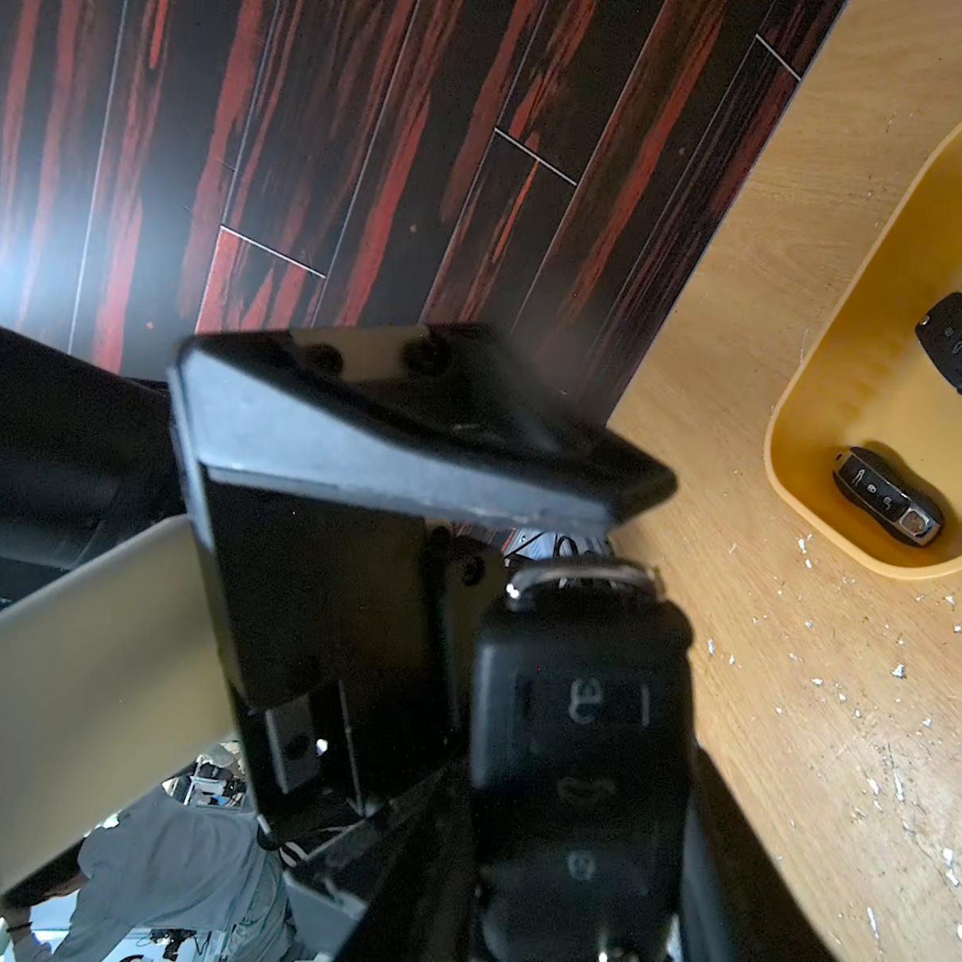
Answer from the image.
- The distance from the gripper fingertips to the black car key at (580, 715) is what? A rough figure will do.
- Looks like 3 centimetres.
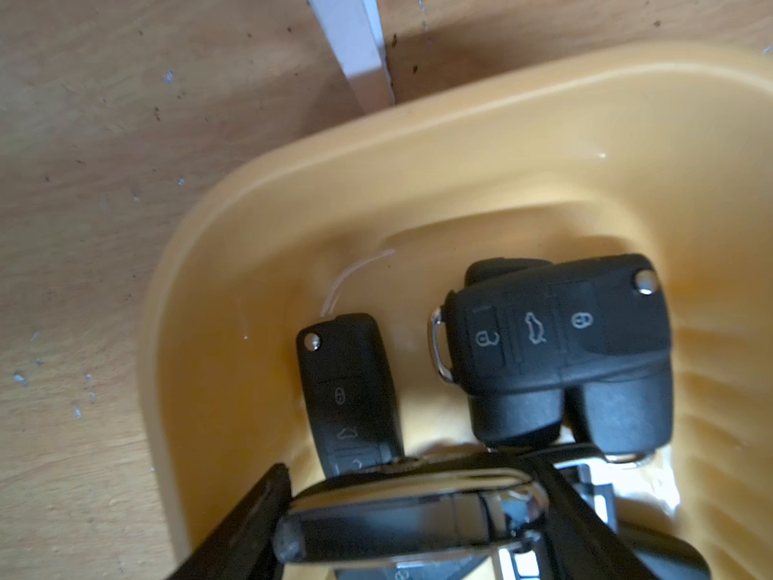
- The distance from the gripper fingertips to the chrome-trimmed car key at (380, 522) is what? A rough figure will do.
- Looks like 3 centimetres.
